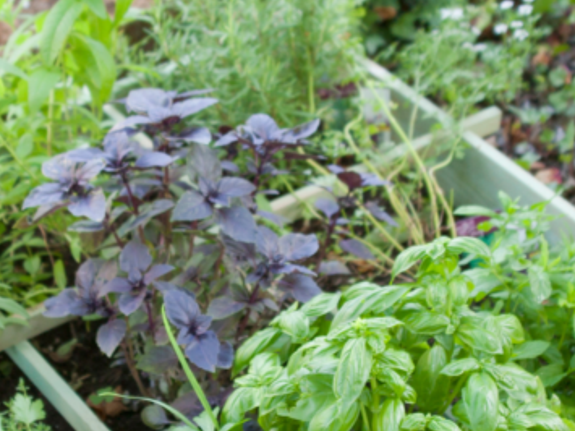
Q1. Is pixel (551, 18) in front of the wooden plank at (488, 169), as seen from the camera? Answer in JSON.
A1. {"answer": false}

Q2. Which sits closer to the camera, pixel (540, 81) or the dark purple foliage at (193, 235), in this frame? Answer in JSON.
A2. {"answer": "dark purple foliage at (193, 235)"}

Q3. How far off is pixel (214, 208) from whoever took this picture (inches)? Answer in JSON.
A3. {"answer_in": 43.9}

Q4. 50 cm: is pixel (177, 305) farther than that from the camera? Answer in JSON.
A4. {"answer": true}

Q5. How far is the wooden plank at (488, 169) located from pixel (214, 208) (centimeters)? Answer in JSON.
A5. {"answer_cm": 52.9}

